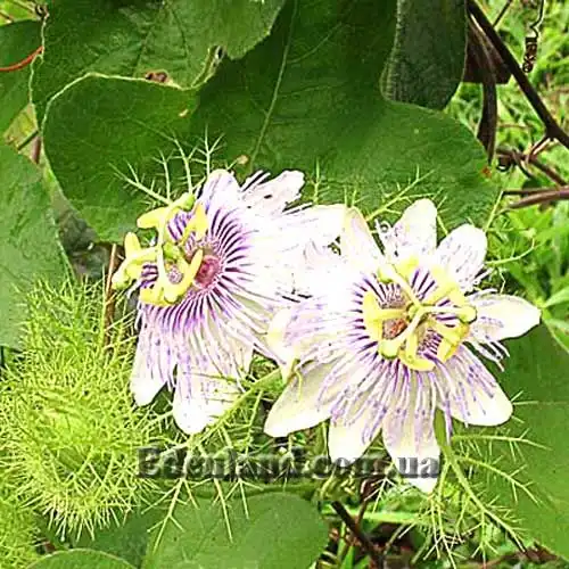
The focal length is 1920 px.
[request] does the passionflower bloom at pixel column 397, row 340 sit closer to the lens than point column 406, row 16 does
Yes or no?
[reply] yes
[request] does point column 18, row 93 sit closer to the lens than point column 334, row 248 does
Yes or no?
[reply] no
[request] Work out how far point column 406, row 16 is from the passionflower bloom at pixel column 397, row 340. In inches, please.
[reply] About 3.2 inches.
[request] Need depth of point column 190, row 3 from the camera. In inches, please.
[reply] About 13.9 inches from the camera.
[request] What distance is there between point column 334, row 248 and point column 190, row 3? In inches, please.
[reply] Approximately 2.5 inches.
